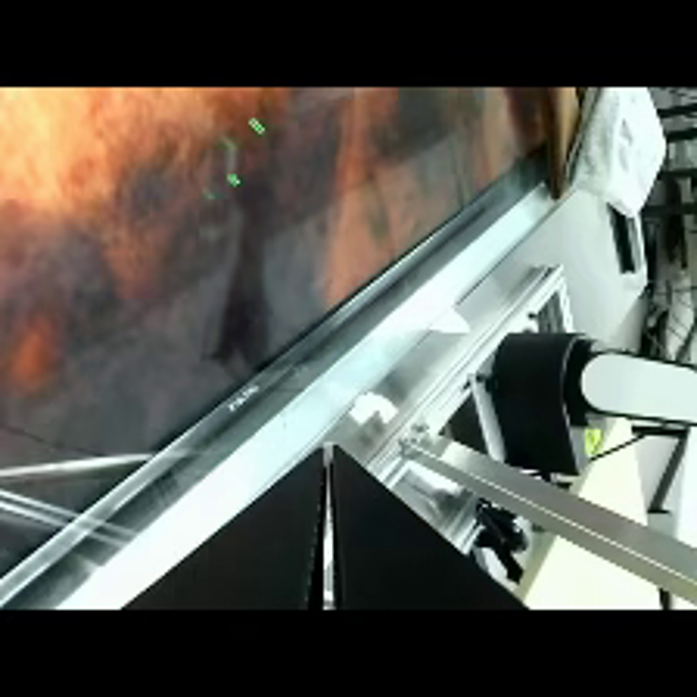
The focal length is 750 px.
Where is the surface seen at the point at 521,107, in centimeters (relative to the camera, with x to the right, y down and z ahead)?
(20.5, -26.4, 77.8)

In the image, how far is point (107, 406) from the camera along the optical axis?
40.7 centimetres

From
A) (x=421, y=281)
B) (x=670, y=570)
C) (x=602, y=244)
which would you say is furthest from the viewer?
(x=602, y=244)

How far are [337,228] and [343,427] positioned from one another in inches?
5.92

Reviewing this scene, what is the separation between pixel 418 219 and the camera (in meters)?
0.639

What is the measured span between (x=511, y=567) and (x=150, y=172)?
0.542 meters

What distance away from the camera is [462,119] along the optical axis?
2.253ft

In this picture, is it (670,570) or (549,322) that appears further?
(549,322)

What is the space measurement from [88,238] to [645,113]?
67.9 cm

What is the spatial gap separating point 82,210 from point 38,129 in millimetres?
44

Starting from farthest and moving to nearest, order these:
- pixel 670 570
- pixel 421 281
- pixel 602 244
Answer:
1. pixel 602 244
2. pixel 421 281
3. pixel 670 570

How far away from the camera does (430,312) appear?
26.06 inches

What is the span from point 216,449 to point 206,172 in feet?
0.563

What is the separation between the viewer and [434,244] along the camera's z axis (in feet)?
2.174

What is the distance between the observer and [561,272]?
0.844 meters

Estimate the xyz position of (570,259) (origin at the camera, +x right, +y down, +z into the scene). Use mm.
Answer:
(298, -122, 904)

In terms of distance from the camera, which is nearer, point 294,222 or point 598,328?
point 294,222

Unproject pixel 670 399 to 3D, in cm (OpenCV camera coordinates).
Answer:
(29.8, 3.4, 64.4)

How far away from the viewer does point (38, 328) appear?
375 millimetres

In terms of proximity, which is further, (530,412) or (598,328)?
(598,328)

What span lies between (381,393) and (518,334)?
19.6 centimetres

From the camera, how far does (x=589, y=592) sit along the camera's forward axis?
0.866 metres

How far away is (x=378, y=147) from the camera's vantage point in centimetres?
59.0
